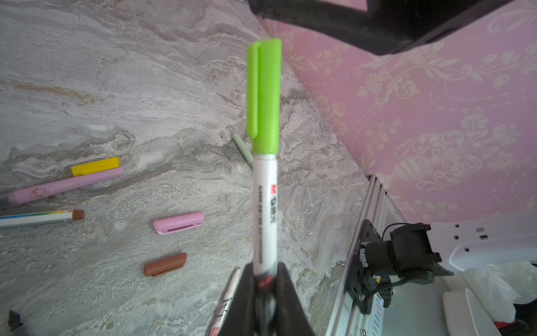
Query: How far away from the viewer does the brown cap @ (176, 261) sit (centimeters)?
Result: 21.5 cm from the camera.
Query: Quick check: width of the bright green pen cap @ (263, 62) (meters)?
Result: I'd estimate 0.012 m.
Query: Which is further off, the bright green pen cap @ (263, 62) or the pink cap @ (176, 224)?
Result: The pink cap is deeper.
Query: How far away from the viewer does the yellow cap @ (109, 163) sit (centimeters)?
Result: Depth: 21.4 cm.
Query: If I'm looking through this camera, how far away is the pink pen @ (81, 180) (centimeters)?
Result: Around 19.5 cm.
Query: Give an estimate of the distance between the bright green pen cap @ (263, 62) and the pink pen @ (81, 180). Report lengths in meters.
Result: Looks like 0.234 m.
